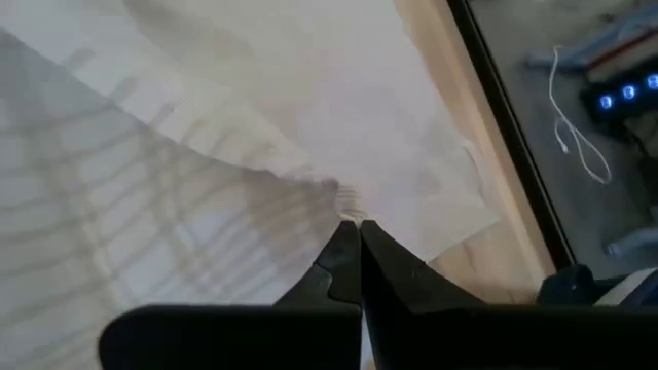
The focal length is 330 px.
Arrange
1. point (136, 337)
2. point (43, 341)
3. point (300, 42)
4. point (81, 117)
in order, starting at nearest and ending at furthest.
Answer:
1. point (136, 337)
2. point (43, 341)
3. point (81, 117)
4. point (300, 42)

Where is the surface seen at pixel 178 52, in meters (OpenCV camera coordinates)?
(-0.120, -0.106, 0.264)

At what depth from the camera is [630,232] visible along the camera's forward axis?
2034 millimetres

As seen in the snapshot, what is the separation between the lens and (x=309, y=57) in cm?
32.7

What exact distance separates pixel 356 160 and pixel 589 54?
2844mm

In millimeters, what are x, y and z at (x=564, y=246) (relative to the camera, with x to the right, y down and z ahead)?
(306, 78, 426)

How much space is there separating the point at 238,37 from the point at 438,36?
0.921 feet

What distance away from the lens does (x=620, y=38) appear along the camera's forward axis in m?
2.19

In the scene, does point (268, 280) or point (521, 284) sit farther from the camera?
point (521, 284)

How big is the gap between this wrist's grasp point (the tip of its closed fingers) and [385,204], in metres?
0.21

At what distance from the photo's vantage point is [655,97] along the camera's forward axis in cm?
209.1

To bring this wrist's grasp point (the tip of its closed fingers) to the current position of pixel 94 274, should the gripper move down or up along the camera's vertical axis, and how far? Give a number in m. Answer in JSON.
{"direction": "down", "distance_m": 0.036}

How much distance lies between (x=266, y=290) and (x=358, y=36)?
282 millimetres

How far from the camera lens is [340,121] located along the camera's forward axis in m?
0.32

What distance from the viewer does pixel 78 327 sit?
191mm

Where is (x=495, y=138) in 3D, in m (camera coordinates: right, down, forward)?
(0.220, -0.063, 0.438)

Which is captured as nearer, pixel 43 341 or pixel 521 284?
pixel 43 341

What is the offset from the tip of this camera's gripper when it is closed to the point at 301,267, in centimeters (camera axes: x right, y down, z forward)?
(-3.1, 4.5, 14.9)

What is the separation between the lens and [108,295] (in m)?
0.20

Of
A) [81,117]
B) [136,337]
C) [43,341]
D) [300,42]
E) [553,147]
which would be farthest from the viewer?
[553,147]

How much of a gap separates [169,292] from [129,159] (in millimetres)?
95

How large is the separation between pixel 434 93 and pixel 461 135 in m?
0.06

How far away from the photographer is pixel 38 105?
21.5 cm

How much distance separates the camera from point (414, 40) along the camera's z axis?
0.42 metres

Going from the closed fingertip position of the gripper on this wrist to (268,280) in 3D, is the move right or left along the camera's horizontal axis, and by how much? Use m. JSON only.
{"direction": "left", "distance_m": 0.054}

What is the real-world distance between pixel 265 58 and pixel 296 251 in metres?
0.18

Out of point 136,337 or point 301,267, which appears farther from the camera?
point 301,267
